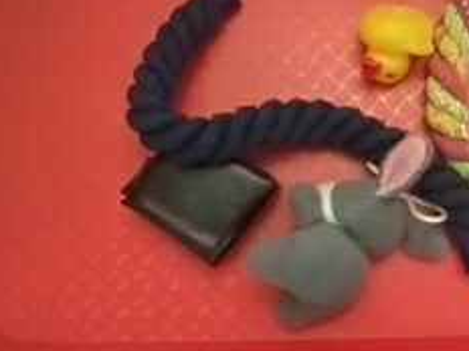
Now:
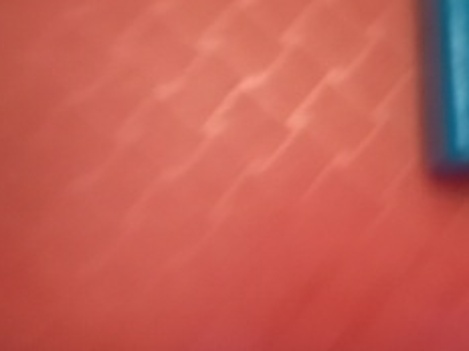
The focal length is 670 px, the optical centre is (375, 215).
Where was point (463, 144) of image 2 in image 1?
out of view
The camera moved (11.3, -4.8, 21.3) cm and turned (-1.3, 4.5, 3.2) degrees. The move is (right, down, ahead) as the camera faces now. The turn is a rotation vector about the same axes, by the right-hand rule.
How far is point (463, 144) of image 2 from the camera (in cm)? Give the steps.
Match in image 1: out of view, so can't triangulate
Estimated depth ≈ 8.4 cm
